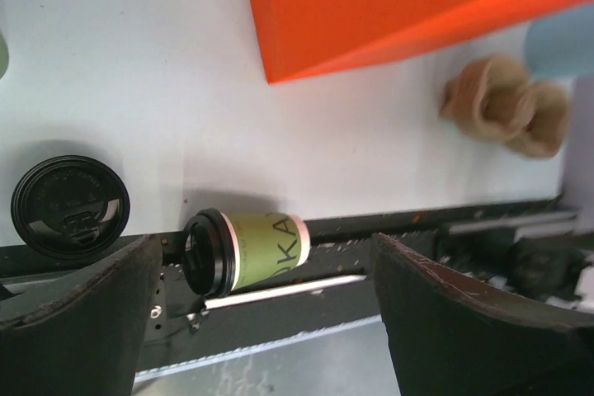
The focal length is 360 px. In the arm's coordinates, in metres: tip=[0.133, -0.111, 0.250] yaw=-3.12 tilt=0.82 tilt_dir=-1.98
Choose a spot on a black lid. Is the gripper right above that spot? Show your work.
Black lid: pixel (70, 201)
Where the gripper would land: (170, 182)
Error right in the picture ~ -0.091 m
Error up in the picture ~ -0.011 m
Picture right, in the arm's axes = (cos(yaw), sin(yaw)) = (cos(-3.12), sin(-3.12)) = (-1.000, -0.022)
Picture up, in the arm's axes = (-sin(yaw), cos(yaw)) = (0.022, -1.000)
Move = error right * picture right + error up * picture up = -0.091 * (-1.000, -0.022) + (-0.011) * (0.022, -1.000) = (0.091, 0.013) m
New position = tip + move = (0.133, -0.111) + (0.091, 0.013) = (0.224, -0.098) m
Distance to move = sqrt(0.091**2 + 0.013**2) = 0.092 m
Lined up (within 0.02 m)? 0.092 >= 0.02, so no
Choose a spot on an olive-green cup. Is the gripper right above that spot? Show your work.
Olive-green cup: pixel (247, 247)
Where the gripper would land: (170, 182)
Error right in the picture ~ 0.059 m
Error up in the picture ~ -0.057 m
Picture right, in the arm's axes = (cos(yaw), sin(yaw)) = (cos(-3.12), sin(-3.12)) = (-1.000, -0.022)
Picture up, in the arm's axes = (-sin(yaw), cos(yaw)) = (0.022, -1.000)
Move = error right * picture right + error up * picture up = 0.059 * (-1.000, -0.022) + (-0.057) * (0.022, -1.000) = (-0.060, 0.056) m
New position = tip + move = (0.133, -0.111) + (-0.060, 0.056) = (0.073, -0.055) m
Distance to move = sqrt((-0.060)**2 + 0.056**2) = 0.082 m
Lined up (within 0.02 m)? 0.082 >= 0.02, so no
